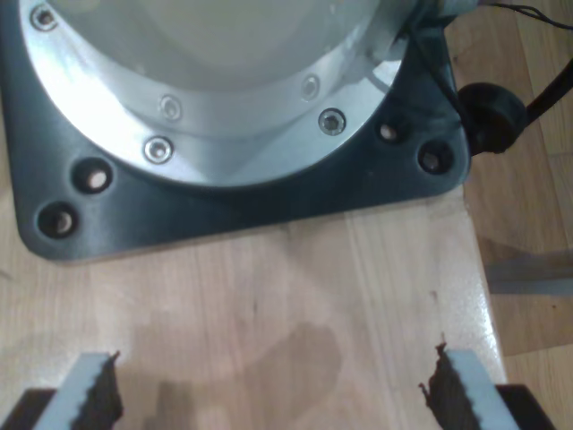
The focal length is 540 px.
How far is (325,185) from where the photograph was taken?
0.539ft

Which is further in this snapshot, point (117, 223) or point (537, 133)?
point (537, 133)

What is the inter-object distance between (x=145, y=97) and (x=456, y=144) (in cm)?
11.4

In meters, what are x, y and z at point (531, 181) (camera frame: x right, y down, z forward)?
(0.425, -0.066, 0.960)

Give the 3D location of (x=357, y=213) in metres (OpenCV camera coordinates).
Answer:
(0.024, -0.002, 0.186)

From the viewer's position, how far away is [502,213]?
37.42 inches

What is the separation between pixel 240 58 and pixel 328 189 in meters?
0.081

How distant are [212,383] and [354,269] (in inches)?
2.33

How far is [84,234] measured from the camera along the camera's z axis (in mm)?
171

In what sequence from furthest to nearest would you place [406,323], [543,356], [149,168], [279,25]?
1. [543,356]
2. [406,323]
3. [149,168]
4. [279,25]

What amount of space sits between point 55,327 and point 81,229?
3.2cm

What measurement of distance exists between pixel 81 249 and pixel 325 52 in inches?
4.38

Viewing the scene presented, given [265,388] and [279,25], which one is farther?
[265,388]

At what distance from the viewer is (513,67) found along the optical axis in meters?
1.007

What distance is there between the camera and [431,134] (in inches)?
7.33

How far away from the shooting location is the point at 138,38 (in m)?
0.085

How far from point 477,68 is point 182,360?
3.163 ft

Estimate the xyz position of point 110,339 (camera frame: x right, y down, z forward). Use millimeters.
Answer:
(-56, 38, 174)

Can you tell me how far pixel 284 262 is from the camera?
182mm

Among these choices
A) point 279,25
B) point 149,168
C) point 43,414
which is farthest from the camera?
point 149,168

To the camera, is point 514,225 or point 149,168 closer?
point 149,168

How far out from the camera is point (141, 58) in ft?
0.303

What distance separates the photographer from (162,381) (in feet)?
0.572
